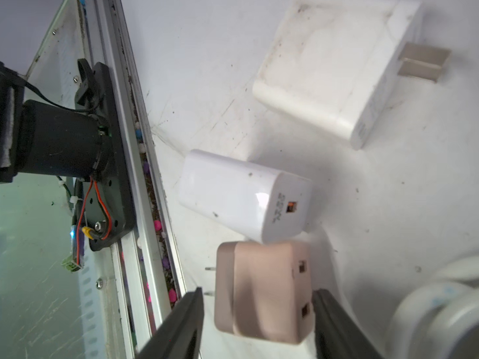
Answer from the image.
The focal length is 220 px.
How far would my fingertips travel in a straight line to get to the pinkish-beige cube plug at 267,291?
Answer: 0.3 inches
